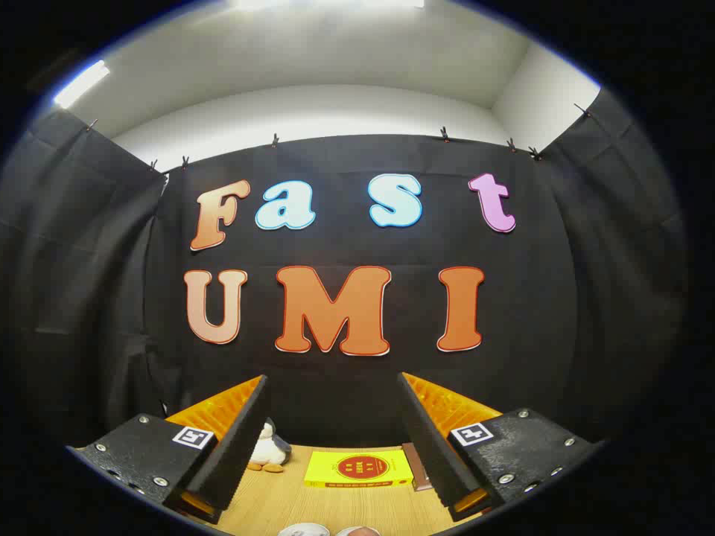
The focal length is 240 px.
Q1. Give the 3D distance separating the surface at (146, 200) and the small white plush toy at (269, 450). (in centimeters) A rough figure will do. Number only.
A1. 138

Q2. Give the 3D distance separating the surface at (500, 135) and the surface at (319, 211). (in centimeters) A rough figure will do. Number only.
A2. 109

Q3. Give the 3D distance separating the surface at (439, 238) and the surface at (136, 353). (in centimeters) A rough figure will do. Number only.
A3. 130

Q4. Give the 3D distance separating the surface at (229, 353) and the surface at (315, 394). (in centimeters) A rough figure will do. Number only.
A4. 34

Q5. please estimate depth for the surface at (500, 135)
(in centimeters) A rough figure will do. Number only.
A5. 95

